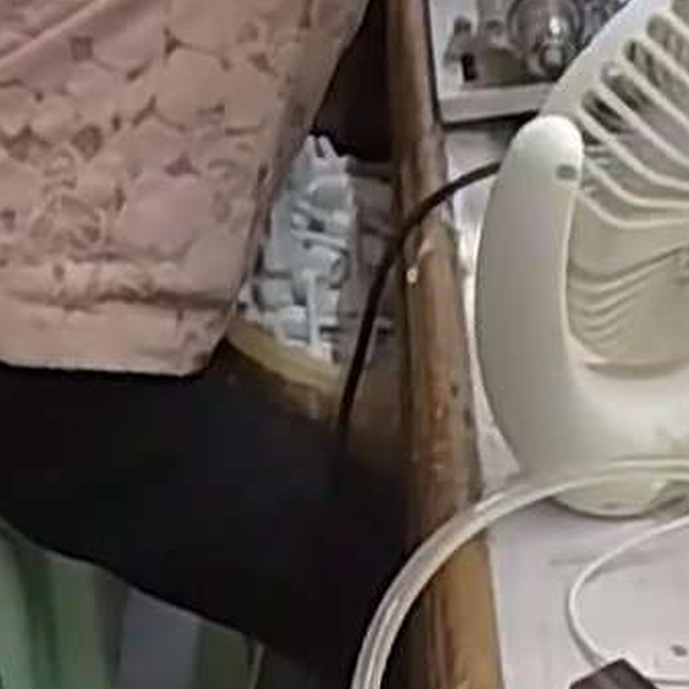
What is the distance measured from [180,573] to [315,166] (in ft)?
1.074

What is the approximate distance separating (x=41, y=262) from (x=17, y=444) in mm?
116

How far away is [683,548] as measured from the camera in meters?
0.594

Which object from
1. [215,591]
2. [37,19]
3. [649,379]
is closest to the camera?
[649,379]

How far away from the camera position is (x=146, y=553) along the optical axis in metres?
0.958

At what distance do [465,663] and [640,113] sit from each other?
0.187 metres

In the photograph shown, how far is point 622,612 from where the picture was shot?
56.7 cm

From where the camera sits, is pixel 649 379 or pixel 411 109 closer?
pixel 649 379

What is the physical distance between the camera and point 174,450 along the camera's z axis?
925mm

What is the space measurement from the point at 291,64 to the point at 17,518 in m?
0.324

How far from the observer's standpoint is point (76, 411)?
3.010ft

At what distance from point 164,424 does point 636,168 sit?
46.1 cm

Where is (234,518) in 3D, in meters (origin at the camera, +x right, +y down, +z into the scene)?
(-0.064, 0.101, 0.920)

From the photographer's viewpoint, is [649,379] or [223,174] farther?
[223,174]

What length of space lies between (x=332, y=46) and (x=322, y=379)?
0.205 m

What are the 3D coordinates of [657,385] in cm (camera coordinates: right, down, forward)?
(12.2, 1.6, 61.8)

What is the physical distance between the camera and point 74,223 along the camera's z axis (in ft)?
2.949

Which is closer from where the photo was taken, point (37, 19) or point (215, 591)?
point (37, 19)

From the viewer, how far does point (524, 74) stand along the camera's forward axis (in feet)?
2.886

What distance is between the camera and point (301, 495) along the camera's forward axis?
0.915 metres

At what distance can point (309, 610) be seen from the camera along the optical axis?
0.937 m

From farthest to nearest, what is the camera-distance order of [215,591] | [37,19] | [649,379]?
[215,591], [37,19], [649,379]

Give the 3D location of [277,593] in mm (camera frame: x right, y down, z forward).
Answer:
(-40, 148, 938)
